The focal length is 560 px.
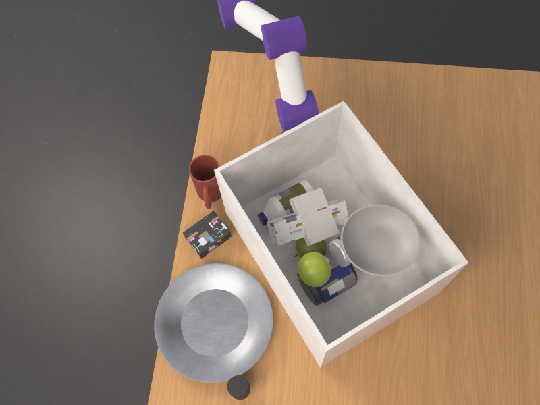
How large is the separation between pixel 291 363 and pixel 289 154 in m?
0.434

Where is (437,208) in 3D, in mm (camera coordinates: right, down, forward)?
(381, 15, 1273)

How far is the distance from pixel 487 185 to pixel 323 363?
56.5 centimetres

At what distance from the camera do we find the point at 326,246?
1.194 meters

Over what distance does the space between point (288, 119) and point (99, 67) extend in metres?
1.473

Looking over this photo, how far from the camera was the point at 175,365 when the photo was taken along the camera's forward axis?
1.138 meters

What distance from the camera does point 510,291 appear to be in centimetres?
119.2

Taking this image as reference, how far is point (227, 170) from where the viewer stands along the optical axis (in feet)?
3.611

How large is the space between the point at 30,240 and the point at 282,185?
47.05 inches

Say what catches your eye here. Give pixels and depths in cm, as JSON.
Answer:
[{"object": "cylinder", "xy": [238, 387], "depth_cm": 107.7}, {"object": "mug", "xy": [204, 173], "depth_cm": 129.8}, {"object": "box", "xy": [207, 234], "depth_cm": 123.6}]

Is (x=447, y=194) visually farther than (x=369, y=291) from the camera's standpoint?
Yes

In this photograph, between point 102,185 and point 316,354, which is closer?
point 316,354

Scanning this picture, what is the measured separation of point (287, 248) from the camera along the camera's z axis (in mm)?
1245

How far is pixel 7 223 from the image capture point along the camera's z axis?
2.091m

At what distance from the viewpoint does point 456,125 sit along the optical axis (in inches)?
53.40

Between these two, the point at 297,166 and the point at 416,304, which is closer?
the point at 416,304

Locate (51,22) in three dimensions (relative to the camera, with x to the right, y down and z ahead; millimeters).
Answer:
(-962, -792, 2466)

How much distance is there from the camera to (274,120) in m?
1.381
